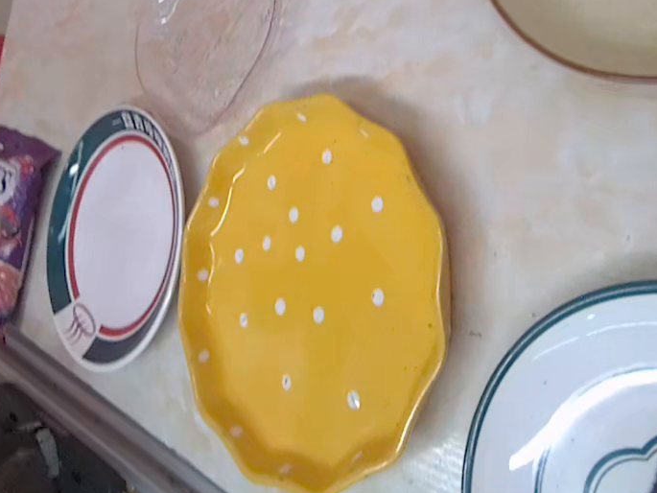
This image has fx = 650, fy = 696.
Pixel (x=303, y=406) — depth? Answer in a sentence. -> The estimated depth of pixel (x=303, y=406) from the camera is 374 mm.
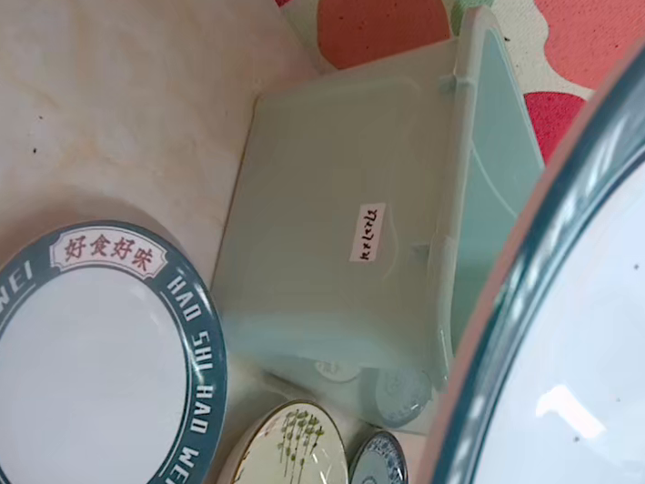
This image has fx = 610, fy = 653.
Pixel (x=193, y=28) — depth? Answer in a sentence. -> The estimated depth of pixel (x=193, y=28) from the camera is 465 mm.
